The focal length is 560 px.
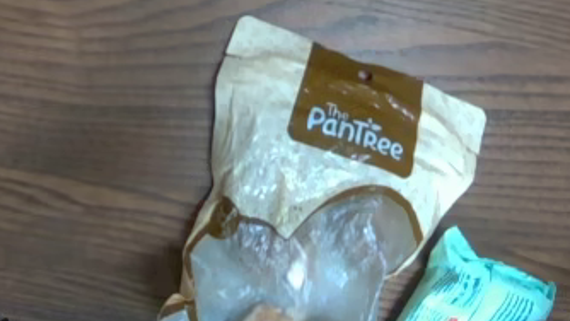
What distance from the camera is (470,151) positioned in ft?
1.056

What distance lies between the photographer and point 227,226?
0.287 m

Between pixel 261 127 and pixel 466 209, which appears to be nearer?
pixel 261 127

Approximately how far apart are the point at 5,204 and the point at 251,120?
14.4cm

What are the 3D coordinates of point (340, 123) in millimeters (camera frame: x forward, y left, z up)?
(289, -29, 19)

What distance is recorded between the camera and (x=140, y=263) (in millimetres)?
311

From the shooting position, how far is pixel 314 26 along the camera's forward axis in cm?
31.6

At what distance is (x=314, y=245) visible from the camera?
28.6cm

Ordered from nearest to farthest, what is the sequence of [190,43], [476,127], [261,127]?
[261,127], [190,43], [476,127]

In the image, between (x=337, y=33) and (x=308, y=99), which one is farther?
(x=337, y=33)

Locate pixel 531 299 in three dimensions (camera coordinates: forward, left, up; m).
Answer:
(0.308, -0.134, -0.076)

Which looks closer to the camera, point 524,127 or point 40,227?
point 40,227

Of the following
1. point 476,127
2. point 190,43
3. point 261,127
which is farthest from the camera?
point 476,127

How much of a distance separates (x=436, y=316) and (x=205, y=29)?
0.666ft

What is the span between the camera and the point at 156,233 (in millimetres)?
311

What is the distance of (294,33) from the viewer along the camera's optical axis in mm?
313

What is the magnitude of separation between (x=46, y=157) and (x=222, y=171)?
9.9cm

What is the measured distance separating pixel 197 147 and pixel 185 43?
59 mm

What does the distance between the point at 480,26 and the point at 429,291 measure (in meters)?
0.156

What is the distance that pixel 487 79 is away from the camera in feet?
1.080

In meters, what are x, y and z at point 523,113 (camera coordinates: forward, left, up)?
(0.333, -0.142, 0.028)

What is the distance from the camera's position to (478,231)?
0.334 m
